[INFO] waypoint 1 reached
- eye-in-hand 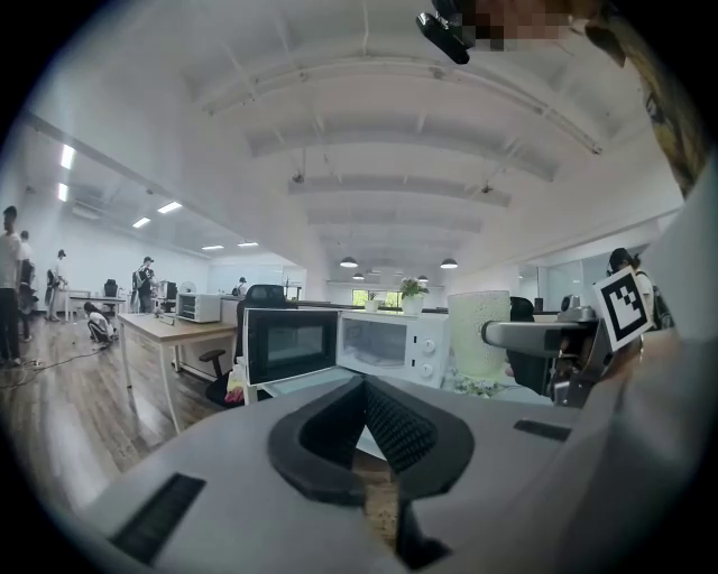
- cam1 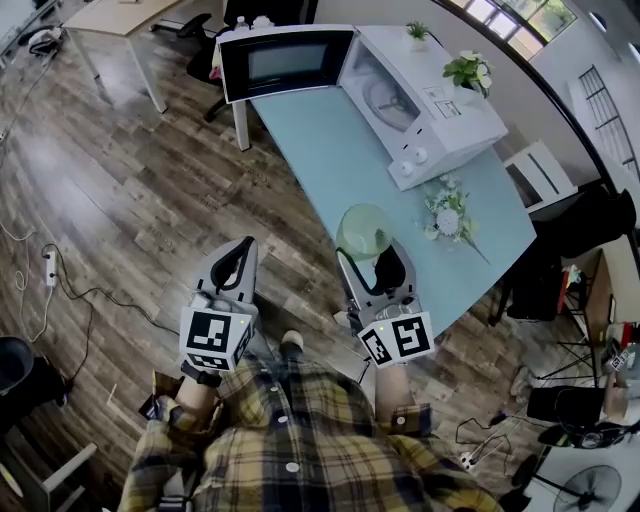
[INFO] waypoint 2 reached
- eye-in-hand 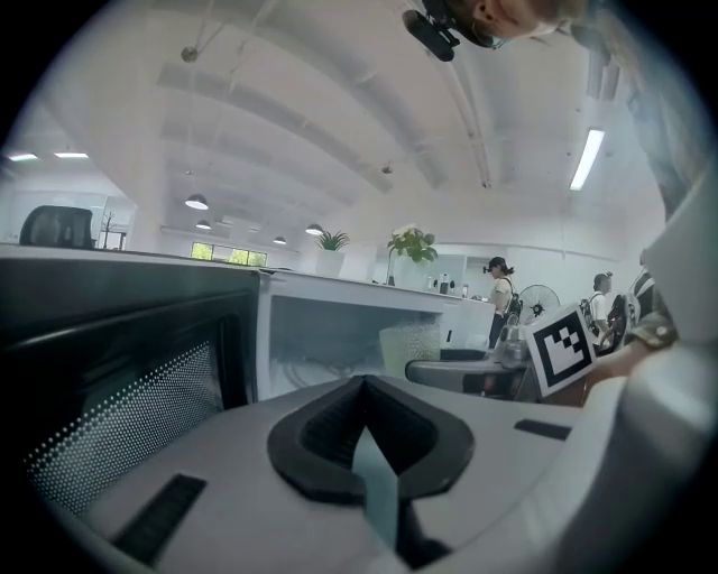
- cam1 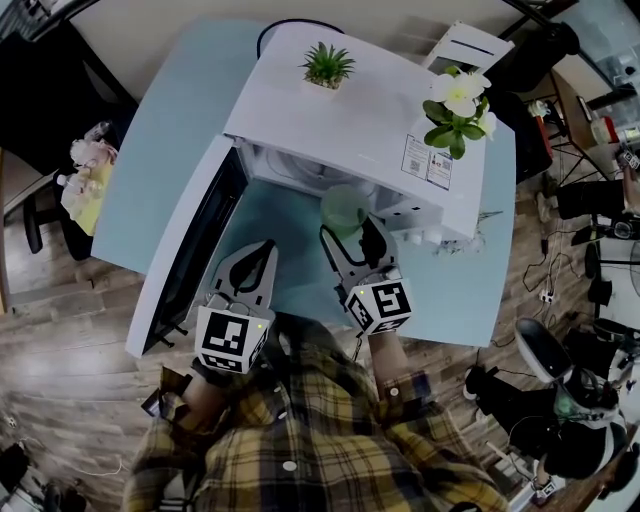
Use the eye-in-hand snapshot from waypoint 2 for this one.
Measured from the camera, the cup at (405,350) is 19cm away.
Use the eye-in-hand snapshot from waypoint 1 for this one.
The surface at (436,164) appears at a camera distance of 265cm.
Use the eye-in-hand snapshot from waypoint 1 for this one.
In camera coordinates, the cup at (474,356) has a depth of 17cm.
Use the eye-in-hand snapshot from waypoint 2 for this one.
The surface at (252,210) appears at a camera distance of 471cm.
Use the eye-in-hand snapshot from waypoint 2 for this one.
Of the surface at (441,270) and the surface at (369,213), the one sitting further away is the surface at (369,213).
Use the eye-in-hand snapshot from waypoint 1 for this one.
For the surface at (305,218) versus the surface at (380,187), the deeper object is the surface at (305,218).
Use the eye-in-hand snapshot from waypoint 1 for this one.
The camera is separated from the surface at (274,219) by 359cm.
